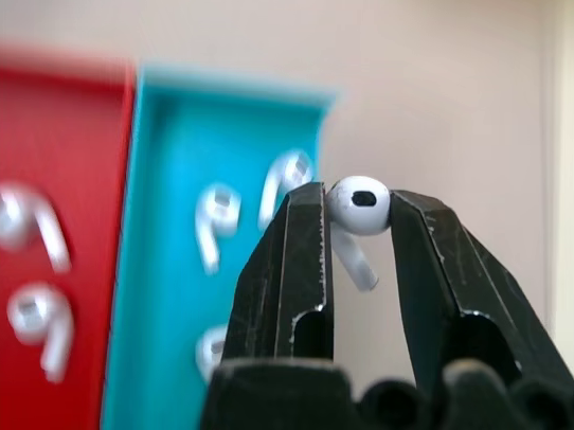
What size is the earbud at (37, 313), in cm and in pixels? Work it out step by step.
True size ≈ 2.9 cm
Edge pixels: (20, 289), (68, 355)
Size in pixels = √((68 - 20)² + (355 - 289)²) = 82 px
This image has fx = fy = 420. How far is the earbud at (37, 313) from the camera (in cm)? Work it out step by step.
Depth = focal length × true size / size in pixels = 420 × 2.9 / 82 = 14.9 cm
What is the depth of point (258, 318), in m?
0.06
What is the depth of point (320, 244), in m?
0.07
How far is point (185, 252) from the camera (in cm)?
15.9
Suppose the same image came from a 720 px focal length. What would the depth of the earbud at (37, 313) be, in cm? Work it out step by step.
Depth = focal length × true size / size in pixels = 720 × 2.9 / 82 = 25.5 cm
